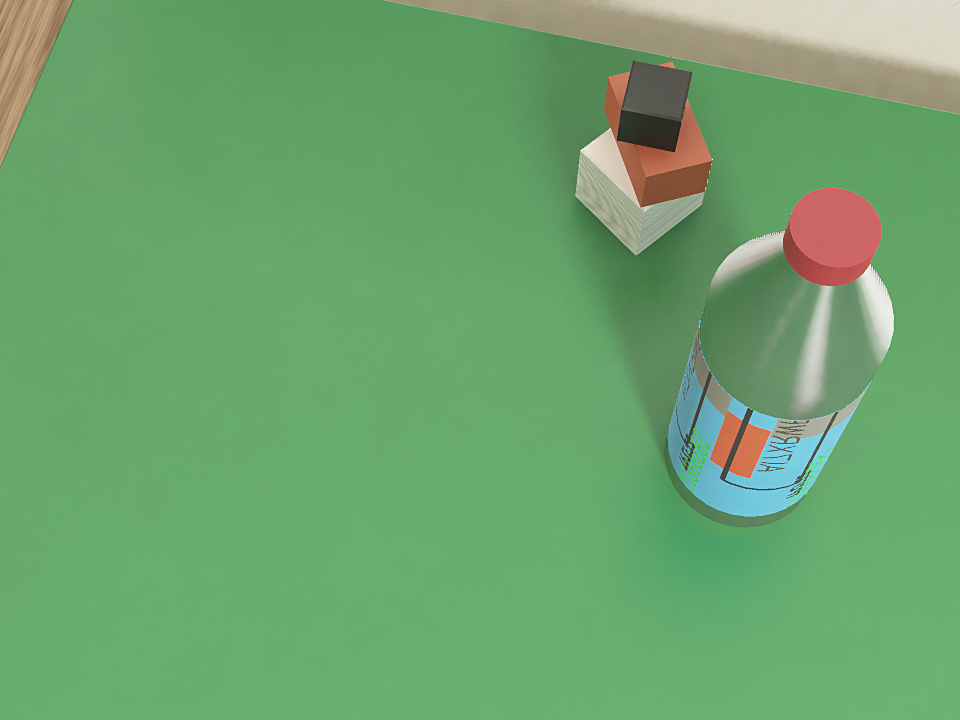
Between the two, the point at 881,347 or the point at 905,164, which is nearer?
the point at 881,347

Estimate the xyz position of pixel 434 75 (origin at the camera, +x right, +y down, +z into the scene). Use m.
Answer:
(-0.023, -0.143, 0.780)

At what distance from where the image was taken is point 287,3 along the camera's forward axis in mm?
799

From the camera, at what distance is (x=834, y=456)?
0.695m

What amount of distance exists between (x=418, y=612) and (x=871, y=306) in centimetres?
24.2

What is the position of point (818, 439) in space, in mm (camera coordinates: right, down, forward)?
(129, 30, 593)

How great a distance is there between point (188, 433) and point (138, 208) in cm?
12.2

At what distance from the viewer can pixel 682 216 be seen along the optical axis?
29.16 inches

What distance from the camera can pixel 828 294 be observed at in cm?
52.2

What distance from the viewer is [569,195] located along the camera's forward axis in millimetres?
751

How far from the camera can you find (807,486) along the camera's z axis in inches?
25.88

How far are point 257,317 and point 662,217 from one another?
0.637 ft

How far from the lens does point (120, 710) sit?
0.648m

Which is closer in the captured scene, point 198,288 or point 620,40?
point 198,288

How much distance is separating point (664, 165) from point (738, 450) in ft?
0.462

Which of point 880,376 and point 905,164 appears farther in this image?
point 905,164

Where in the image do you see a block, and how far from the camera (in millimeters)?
(653,106), 659 millimeters

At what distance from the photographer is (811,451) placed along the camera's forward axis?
604 millimetres
